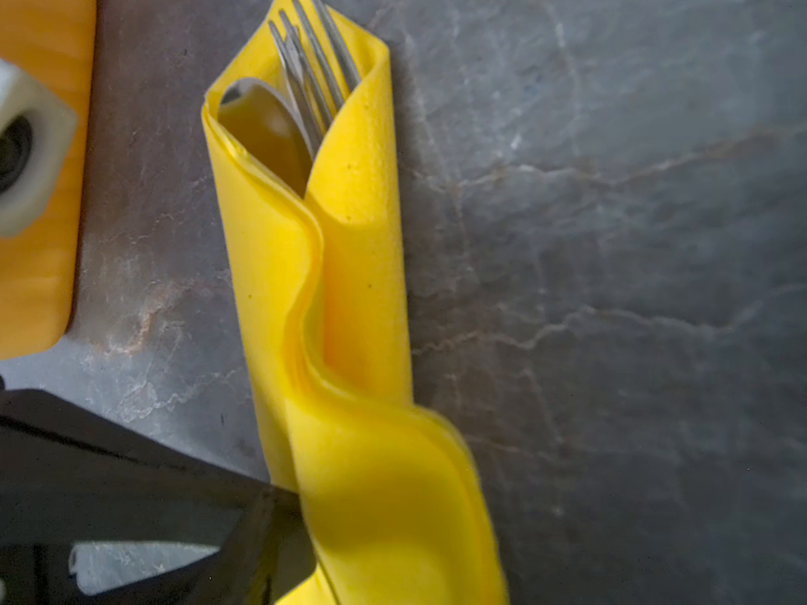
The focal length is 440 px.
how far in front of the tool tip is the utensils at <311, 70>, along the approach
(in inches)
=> The utensils at <311, 70>: 2 in.
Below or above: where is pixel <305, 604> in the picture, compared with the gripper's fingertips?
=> Pixel <305, 604> appears below the gripper's fingertips in the picture.
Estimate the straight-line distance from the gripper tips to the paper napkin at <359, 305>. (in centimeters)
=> Looks like 4 cm.
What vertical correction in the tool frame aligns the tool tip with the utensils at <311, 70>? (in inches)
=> It's 3 in up in the gripper's frame.
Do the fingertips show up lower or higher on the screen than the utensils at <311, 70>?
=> The fingertips are lower in the photo.
